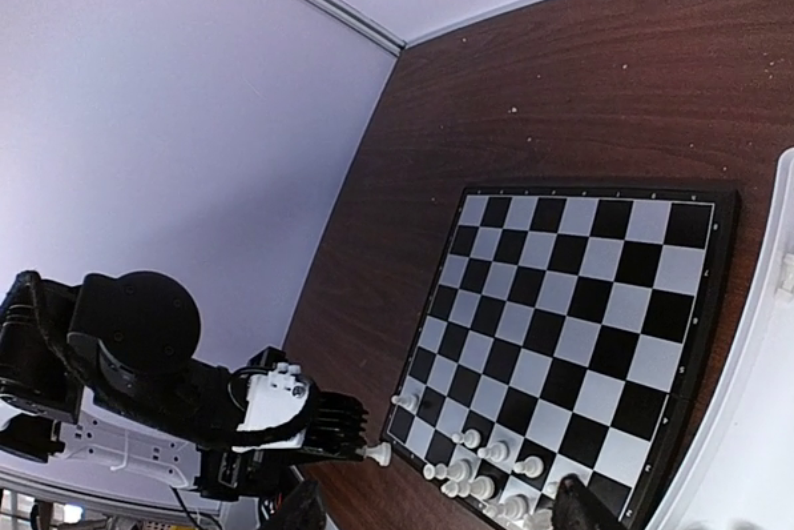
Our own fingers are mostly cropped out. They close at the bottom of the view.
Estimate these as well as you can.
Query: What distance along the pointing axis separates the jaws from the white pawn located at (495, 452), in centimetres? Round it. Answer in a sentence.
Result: The along-axis distance from the fingertips to the white pawn located at (495, 452) works out to 17cm.
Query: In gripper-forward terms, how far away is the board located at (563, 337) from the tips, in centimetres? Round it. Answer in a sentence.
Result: Measured along the approach axis, the fingertips are short of the board located at (563, 337) by 21cm.
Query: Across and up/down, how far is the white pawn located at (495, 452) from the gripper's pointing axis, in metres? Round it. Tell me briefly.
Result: It's 0.05m right and 0.17m down.
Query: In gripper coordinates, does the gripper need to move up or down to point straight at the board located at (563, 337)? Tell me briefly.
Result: The gripper should go down.
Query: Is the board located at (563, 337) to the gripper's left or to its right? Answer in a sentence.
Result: For alignment with the board located at (563, 337), the direction of travel is right.
